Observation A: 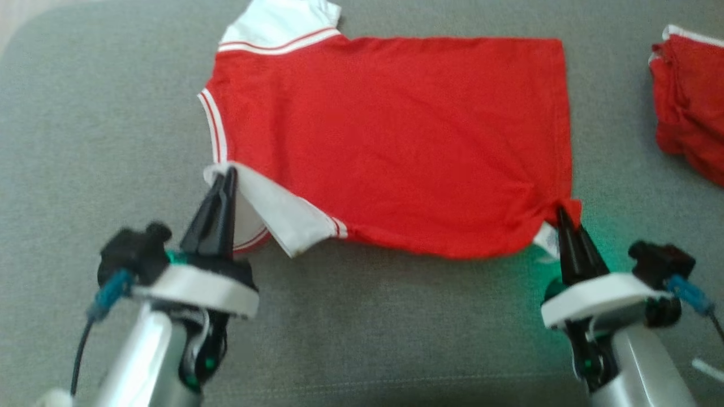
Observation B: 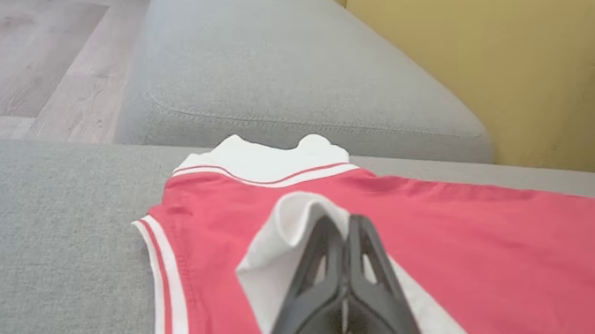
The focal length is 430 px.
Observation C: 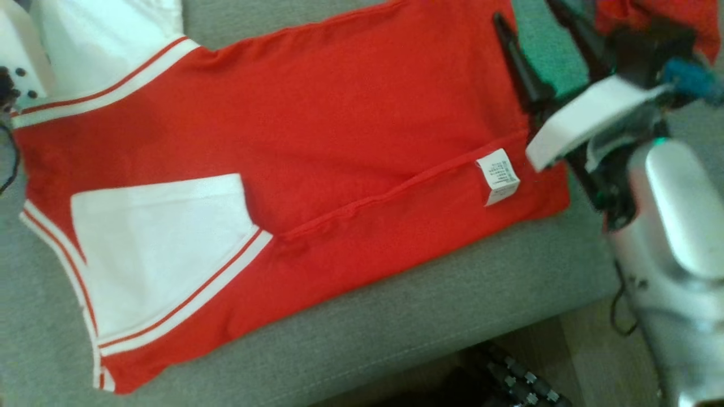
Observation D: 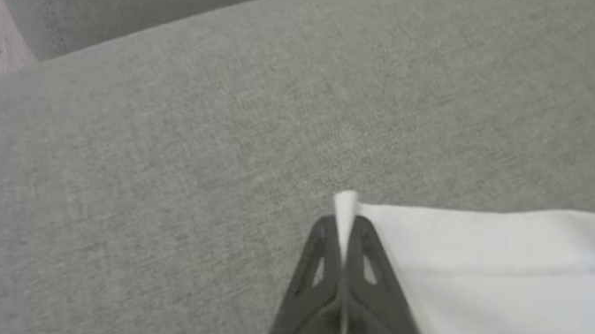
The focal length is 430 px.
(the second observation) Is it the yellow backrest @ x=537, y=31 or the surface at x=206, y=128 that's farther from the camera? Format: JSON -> {"estimate": "yellow backrest @ x=537, y=31"}
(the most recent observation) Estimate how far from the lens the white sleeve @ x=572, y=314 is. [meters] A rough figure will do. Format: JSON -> {"estimate_m": 0.10}
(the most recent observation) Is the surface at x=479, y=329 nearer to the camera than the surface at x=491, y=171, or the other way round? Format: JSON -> {"estimate": "surface at x=479, y=329"}
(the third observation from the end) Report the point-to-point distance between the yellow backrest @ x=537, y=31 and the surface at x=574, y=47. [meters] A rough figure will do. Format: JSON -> {"estimate_m": 0.08}
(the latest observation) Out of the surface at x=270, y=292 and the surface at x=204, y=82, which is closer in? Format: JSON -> {"estimate": "surface at x=270, y=292"}
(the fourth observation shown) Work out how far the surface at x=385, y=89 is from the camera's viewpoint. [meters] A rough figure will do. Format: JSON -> {"estimate_m": 0.15}
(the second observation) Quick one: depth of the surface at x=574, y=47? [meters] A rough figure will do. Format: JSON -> {"estimate_m": 0.61}
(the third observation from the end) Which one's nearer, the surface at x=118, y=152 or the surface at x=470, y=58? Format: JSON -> {"estimate": "surface at x=118, y=152"}
